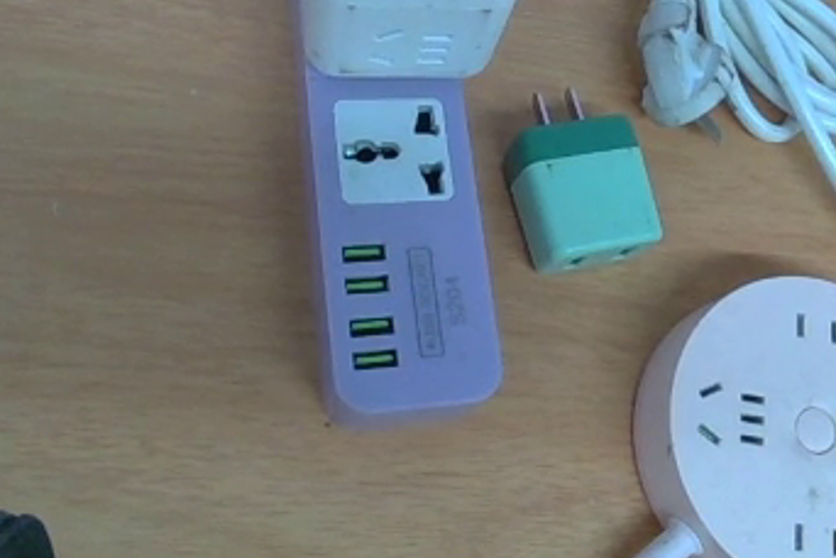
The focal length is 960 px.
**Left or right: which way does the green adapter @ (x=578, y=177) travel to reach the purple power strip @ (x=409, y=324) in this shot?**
left

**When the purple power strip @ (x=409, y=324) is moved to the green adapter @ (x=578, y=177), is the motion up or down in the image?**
up

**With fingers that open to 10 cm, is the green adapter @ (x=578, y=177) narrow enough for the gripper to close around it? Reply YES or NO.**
YES

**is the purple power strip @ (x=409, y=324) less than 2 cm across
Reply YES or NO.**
NO

